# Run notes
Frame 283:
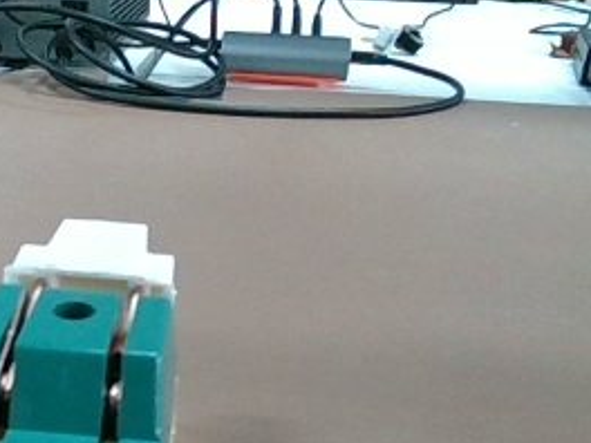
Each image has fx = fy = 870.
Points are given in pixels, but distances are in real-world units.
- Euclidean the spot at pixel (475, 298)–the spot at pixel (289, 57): 36.7 centimetres
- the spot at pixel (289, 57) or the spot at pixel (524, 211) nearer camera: The spot at pixel (524, 211)
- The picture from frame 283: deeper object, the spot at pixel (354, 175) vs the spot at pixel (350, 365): The spot at pixel (354, 175)
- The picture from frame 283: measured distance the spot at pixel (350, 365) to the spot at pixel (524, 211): 17.7 centimetres
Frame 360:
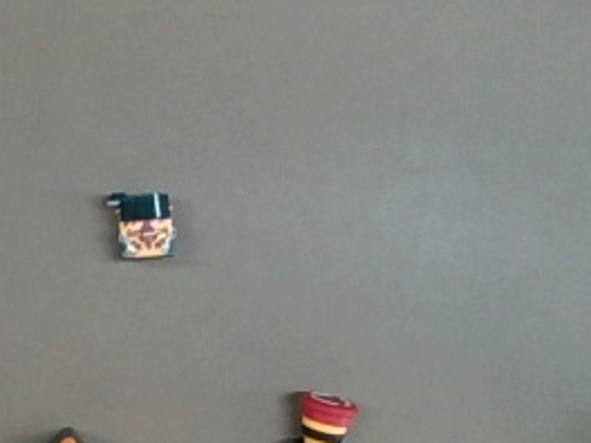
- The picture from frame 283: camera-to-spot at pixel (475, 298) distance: 32.4 centimetres
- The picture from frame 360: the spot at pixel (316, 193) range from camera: 60.8 centimetres
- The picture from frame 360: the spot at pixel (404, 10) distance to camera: 62.6 centimetres
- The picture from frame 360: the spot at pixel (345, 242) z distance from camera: 61.2 centimetres
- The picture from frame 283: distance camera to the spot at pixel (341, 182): 43.6 centimetres
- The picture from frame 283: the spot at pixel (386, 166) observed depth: 46.5 centimetres
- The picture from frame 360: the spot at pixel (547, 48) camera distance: 65.2 centimetres
